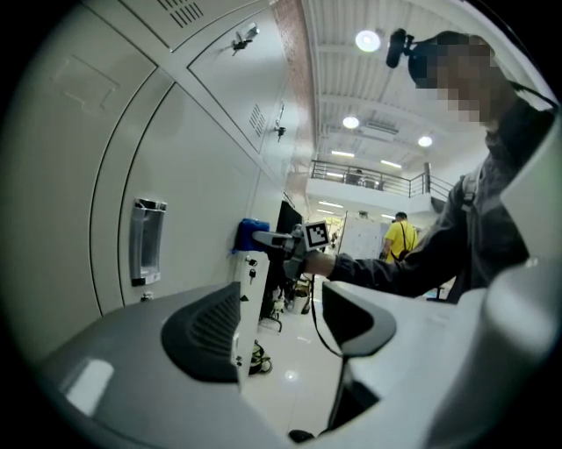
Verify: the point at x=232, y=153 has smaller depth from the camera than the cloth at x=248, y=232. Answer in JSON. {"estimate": true}
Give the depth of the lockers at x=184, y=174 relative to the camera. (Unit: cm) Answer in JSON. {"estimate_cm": 15.4}
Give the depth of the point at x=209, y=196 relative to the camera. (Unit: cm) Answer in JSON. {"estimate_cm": 21.0}
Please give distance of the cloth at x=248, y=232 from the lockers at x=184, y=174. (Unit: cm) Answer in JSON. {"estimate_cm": 19.2}
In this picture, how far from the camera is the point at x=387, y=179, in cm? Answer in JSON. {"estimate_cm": 394.7}
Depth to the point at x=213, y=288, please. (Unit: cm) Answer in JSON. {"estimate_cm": 8.7}
